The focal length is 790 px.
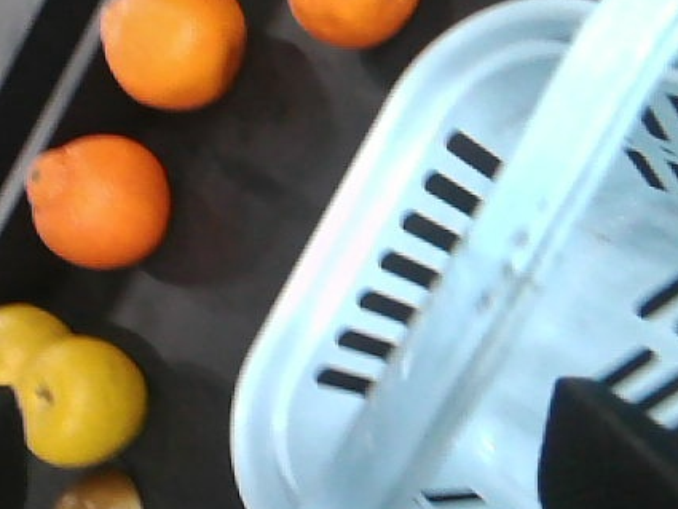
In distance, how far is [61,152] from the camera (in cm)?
50.8

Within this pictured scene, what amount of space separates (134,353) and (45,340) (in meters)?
0.061

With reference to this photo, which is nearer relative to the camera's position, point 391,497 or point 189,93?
point 391,497

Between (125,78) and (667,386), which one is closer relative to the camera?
(667,386)

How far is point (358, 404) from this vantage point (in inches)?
12.03

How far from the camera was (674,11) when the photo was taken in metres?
0.118

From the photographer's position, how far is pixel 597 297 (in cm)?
36.1

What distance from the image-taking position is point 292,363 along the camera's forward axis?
27.6cm

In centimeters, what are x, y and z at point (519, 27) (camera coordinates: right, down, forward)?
(5.5, -7.0, 24.8)

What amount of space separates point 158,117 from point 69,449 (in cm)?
24.9

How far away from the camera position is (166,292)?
1.761 feet

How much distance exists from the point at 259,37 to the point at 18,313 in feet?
0.838

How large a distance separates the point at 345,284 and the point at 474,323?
0.492 ft

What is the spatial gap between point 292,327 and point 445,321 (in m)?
0.146

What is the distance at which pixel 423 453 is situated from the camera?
0.443ft

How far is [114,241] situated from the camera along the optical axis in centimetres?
51.2

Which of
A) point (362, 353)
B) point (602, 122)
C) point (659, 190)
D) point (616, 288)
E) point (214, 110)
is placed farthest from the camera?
point (214, 110)

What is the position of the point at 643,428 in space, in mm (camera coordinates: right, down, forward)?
(38, 22, 104)

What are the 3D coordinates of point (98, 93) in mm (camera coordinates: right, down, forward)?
(-172, -115, 555)

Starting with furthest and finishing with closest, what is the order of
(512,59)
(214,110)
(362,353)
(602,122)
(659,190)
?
(214,110)
(659,190)
(362,353)
(512,59)
(602,122)

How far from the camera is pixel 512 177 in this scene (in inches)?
5.03

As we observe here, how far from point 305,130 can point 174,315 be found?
0.498 ft

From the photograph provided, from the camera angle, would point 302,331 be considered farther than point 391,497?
Yes
